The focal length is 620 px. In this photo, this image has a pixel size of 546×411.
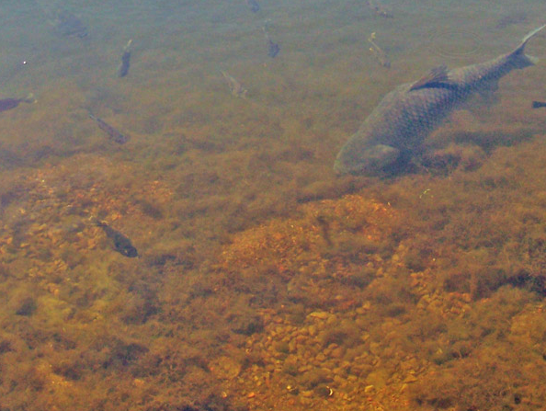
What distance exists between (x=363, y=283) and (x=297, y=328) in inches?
39.3

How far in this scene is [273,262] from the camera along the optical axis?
790cm

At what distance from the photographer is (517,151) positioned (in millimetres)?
9171

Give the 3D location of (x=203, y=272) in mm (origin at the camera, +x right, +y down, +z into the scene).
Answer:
(-872, 796, 7842)

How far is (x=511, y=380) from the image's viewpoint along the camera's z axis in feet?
20.9

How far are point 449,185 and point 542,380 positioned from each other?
3.03 metres

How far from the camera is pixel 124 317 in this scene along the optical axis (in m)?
7.43

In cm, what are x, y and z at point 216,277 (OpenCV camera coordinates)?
(-70, 84, 776)

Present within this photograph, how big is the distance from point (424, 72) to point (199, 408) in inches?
283

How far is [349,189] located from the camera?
8.84 metres

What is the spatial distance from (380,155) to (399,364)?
126 inches

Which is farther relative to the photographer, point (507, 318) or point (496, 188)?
point (496, 188)

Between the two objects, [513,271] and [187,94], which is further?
[187,94]

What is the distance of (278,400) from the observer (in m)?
6.54

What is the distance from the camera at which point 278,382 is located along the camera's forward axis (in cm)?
670

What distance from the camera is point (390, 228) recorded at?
26.7 feet

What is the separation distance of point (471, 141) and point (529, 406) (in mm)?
4421

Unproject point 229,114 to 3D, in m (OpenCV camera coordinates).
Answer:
(-0.76, -1.59, 10.51)

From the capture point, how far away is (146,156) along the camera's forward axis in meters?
9.78

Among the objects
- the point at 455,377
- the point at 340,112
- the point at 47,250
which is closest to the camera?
the point at 455,377

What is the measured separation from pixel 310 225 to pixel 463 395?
9.43 feet

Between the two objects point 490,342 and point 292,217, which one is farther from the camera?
point 292,217

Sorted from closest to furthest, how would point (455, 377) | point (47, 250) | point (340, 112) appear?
1. point (455, 377)
2. point (47, 250)
3. point (340, 112)
